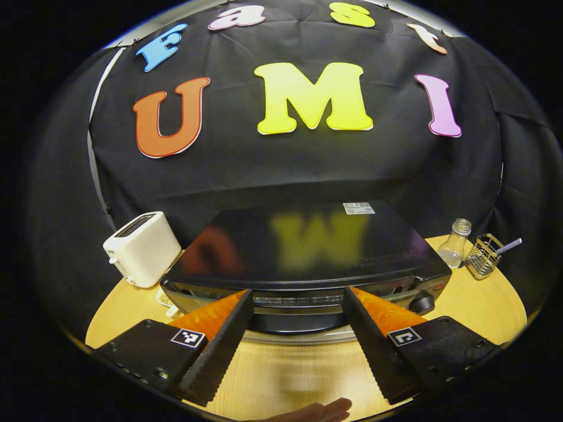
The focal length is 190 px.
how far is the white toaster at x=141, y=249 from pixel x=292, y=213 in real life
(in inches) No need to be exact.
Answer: 15
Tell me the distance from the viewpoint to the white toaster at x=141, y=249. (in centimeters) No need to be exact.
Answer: 36
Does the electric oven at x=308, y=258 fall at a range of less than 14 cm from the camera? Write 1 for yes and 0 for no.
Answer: 0
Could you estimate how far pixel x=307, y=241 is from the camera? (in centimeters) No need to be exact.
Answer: 21
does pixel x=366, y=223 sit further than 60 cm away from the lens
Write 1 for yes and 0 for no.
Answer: 0
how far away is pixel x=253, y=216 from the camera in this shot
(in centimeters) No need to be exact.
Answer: 30
